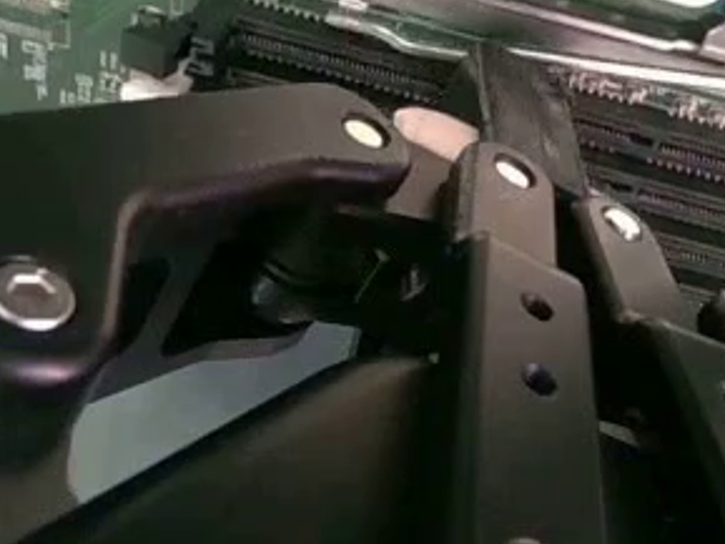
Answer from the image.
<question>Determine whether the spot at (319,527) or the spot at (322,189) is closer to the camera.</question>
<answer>spot at (319,527)</answer>
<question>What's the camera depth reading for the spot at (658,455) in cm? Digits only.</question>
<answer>9.2</answer>
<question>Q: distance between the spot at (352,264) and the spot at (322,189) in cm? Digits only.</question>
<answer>1.1</answer>
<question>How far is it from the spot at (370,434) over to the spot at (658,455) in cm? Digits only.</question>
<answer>2.9</answer>
